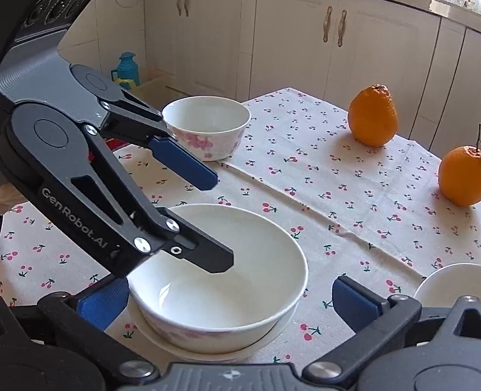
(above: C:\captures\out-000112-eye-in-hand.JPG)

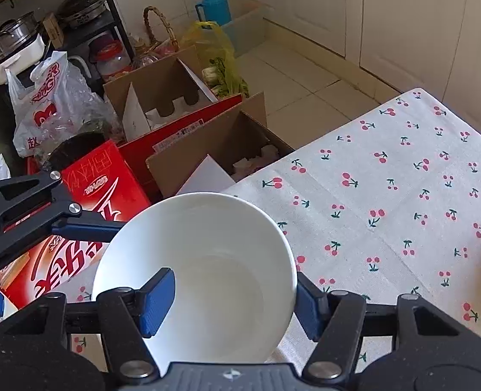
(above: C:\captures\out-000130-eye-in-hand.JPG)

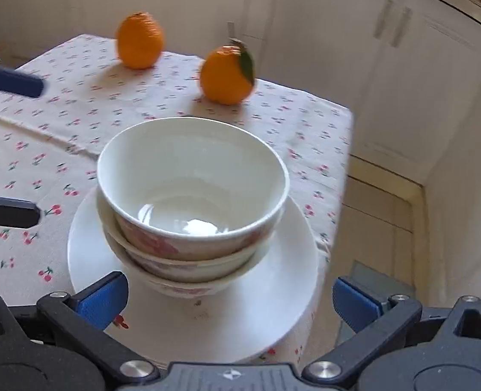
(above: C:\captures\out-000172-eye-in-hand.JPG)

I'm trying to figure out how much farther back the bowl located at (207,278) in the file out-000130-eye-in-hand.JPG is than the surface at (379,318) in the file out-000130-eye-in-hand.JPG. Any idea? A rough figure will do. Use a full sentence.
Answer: The distance from the camera to the bowl located at (207,278) in the file out-000130-eye-in-hand.JPG exceeds that to the surface at (379,318) in the file out-000130-eye-in-hand.JPG by 75 mm.
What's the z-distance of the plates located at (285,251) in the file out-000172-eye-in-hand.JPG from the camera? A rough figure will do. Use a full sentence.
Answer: The scene depth at the plates located at (285,251) in the file out-000172-eye-in-hand.JPG is 249 mm.
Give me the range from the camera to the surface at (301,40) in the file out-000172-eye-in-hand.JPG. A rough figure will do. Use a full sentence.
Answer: The depth of the surface at (301,40) in the file out-000172-eye-in-hand.JPG is 961 mm.
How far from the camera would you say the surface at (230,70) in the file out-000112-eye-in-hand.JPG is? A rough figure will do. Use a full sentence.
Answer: Along the camera's viewing axis, the surface at (230,70) in the file out-000112-eye-in-hand.JPG is 1453 mm out.
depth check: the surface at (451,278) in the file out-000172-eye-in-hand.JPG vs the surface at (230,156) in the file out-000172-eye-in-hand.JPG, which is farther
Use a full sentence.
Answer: Comparing how far the surface at (451,278) in the file out-000172-eye-in-hand.JPG and the surface at (230,156) in the file out-000172-eye-in-hand.JPG are from the camera, the farther is the surface at (451,278) in the file out-000172-eye-in-hand.JPG.
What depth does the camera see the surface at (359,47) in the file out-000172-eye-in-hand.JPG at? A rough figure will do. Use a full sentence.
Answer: In camera coordinates, the surface at (359,47) in the file out-000172-eye-in-hand.JPG has a depth of 902 mm.
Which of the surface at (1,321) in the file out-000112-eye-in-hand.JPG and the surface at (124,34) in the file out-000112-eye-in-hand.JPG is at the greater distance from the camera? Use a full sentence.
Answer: In terms of distance to the camera, between the surface at (1,321) in the file out-000112-eye-in-hand.JPG and the surface at (124,34) in the file out-000112-eye-in-hand.JPG the larger belongs to the surface at (124,34) in the file out-000112-eye-in-hand.JPG.
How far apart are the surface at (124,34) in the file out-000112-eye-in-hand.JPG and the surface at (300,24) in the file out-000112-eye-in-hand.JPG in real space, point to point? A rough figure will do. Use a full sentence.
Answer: Between the surface at (124,34) in the file out-000112-eye-in-hand.JPG and the surface at (300,24) in the file out-000112-eye-in-hand.JPG, the distance is 1104 mm.
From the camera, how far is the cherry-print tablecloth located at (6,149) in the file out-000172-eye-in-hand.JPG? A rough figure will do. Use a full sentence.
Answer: The cherry-print tablecloth located at (6,149) in the file out-000172-eye-in-hand.JPG appears at a camera distance of 307 mm.
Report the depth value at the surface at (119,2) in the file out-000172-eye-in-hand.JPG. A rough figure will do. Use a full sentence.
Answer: From where the picture was taken, the surface at (119,2) in the file out-000172-eye-in-hand.JPG is about 1047 mm away.
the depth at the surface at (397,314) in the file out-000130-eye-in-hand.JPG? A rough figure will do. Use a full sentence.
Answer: The z-distance from the camera to the surface at (397,314) in the file out-000130-eye-in-hand.JPG is 82 mm.
